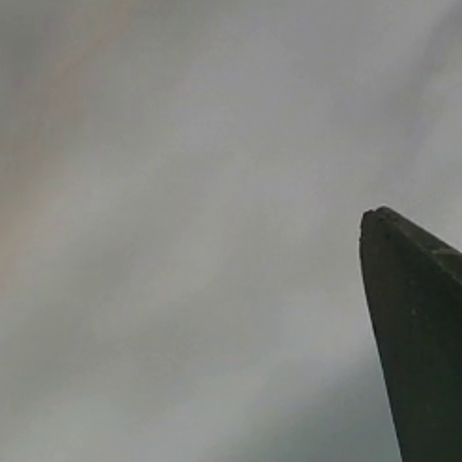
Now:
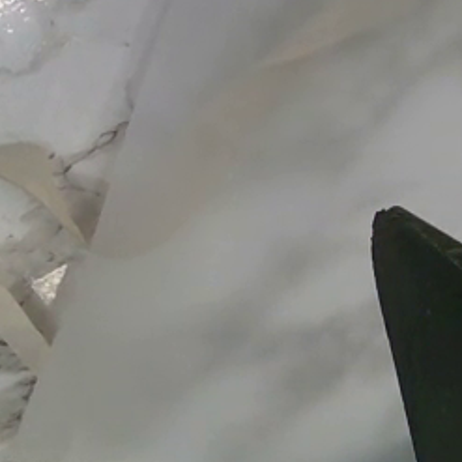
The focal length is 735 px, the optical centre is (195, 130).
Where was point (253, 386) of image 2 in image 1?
[92, 401]
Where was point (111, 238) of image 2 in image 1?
out of view
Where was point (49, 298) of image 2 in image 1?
out of view
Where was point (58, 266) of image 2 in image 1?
out of view
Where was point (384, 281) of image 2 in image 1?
on the gripper
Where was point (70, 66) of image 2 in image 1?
out of view
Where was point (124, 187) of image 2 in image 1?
out of view
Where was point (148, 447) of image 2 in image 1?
out of view
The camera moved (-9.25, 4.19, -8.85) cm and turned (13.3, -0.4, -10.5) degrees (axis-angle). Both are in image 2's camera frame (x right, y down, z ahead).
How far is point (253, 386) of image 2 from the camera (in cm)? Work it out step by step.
Same point in image 1: (92, 401)
Lens distortion: small
Corrected for the turn = (92, 401) rotated by (-13.3, 0.4, 10.5) degrees = (15, 588)
Parallax in x = 15 - 253 = -238 px
Pixels from centre = 15 - 195 = -180 px
Depth = (focal length * move right - pixels from centre * move ahead) / parallax = (735 * (-9.25) - (-180) * (-8.85)) / (-238) = (-6798.75 - 1593) / (-238) = -8391.75 / (-238) = 35.3 cm
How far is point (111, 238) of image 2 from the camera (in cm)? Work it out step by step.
Same point in image 1: out of view, so can't triangulate
Depth ≈ 32.9 cm
